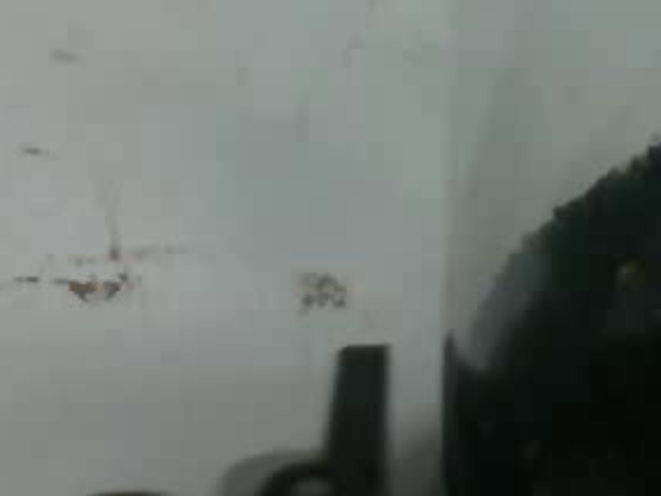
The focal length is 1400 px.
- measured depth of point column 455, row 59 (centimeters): 25.8
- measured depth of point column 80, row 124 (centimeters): 24.6
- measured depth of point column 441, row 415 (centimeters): 20.8
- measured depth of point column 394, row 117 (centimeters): 24.5
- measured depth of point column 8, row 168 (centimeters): 24.0
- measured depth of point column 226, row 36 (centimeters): 25.8
